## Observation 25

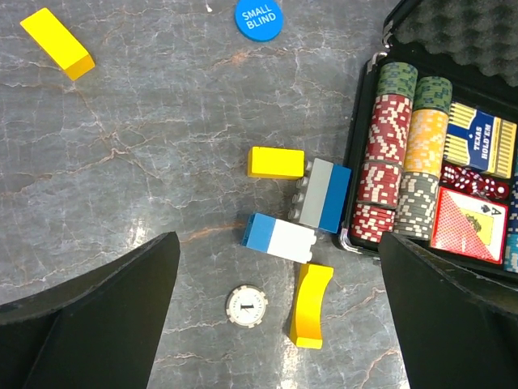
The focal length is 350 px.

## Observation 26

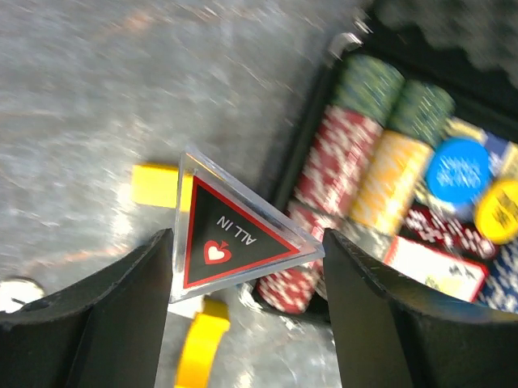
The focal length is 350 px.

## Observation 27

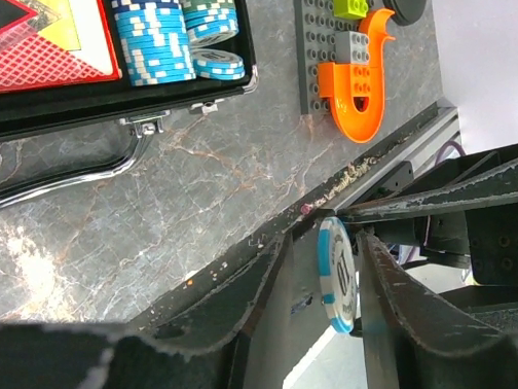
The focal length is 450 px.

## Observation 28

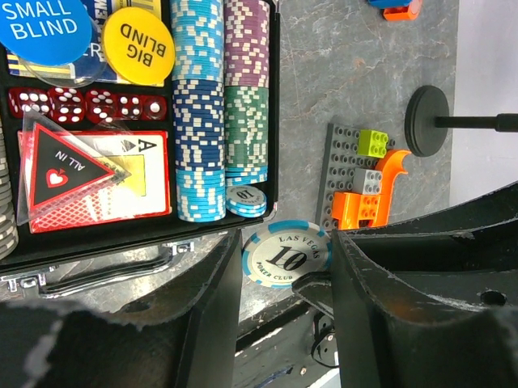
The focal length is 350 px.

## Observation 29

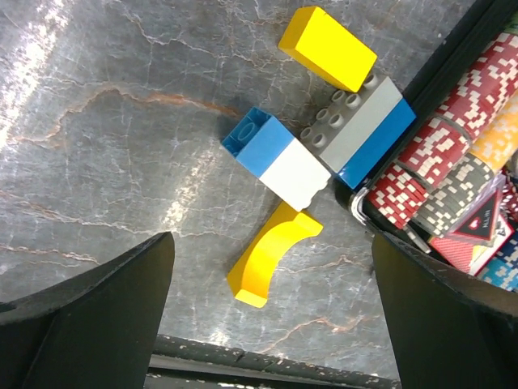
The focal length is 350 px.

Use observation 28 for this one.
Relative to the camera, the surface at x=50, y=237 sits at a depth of 24.0 cm.
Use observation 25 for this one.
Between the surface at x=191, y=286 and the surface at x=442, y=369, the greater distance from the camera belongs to the surface at x=191, y=286.
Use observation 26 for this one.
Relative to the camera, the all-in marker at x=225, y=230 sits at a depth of 14.5 cm.
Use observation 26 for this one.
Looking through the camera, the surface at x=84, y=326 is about 6.5 cm away.
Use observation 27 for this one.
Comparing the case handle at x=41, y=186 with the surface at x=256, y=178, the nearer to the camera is the case handle at x=41, y=186.
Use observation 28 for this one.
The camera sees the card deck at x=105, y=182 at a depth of 25.0 cm.
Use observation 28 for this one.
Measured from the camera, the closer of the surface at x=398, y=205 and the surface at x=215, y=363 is the surface at x=215, y=363.
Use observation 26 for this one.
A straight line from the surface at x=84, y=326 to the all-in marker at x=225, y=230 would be 8.2 cm long.
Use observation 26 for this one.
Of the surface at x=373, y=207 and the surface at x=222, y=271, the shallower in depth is the surface at x=222, y=271.
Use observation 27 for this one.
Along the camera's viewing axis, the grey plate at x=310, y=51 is 41.0 cm out.
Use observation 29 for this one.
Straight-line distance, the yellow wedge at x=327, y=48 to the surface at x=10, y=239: 20.6 cm.
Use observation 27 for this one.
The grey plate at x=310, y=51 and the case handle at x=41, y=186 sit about 25.7 cm from each other.
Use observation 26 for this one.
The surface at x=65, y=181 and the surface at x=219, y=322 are 15.7 cm apart.
